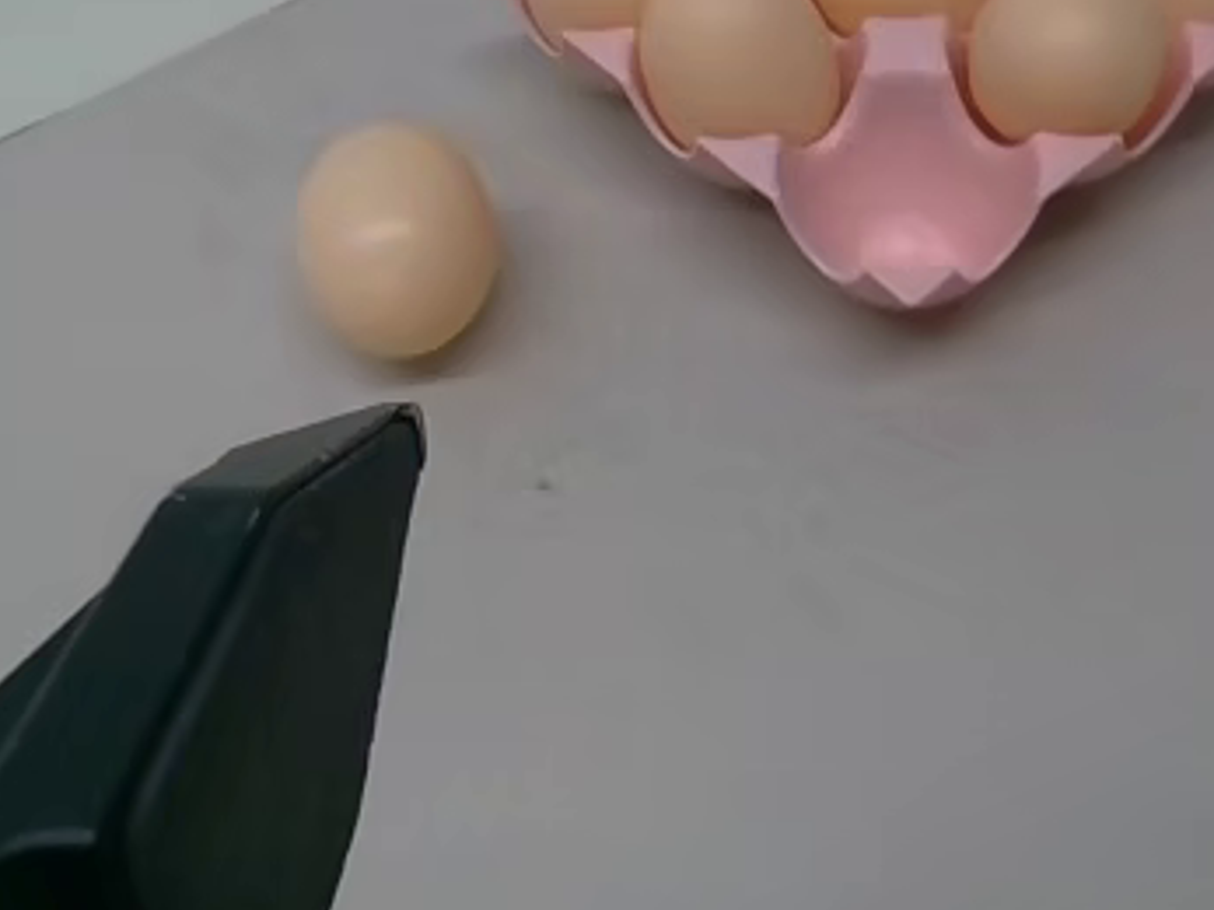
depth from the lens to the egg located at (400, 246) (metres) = 0.25
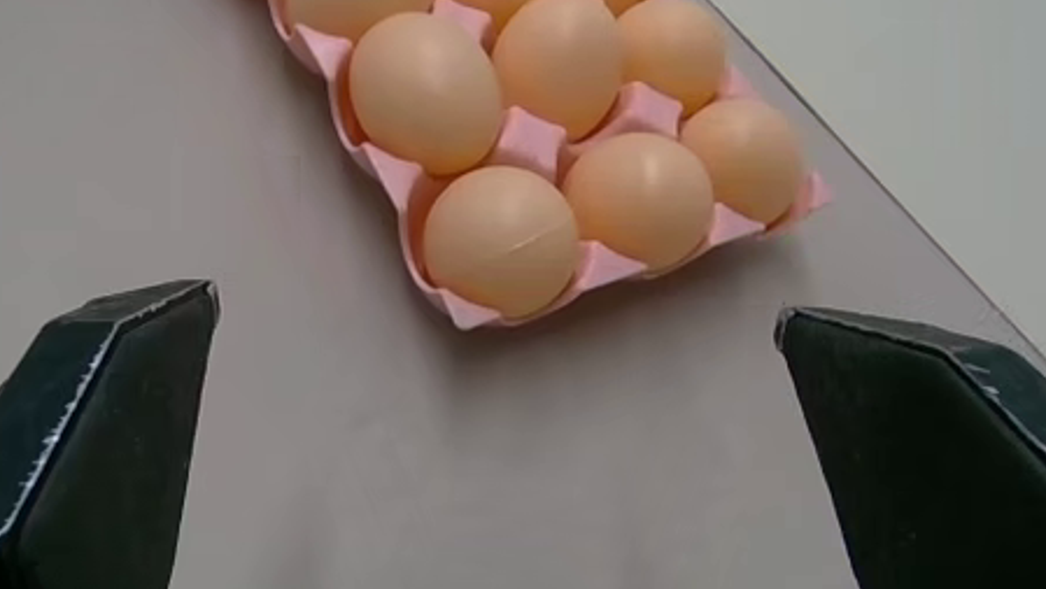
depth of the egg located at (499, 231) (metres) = 0.22
